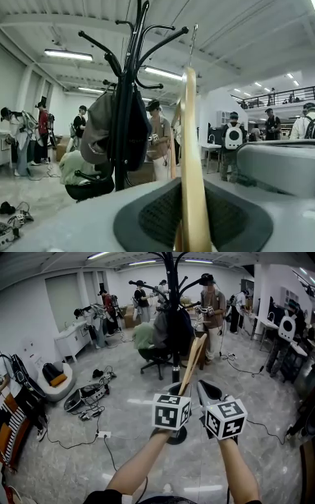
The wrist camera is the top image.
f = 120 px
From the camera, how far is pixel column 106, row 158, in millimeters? 441mm
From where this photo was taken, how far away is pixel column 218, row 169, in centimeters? 336.8cm
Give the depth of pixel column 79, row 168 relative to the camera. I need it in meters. 1.530m
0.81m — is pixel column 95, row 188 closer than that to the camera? no
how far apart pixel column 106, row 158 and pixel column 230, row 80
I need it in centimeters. 380.3cm
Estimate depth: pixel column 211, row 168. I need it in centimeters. 365.6cm
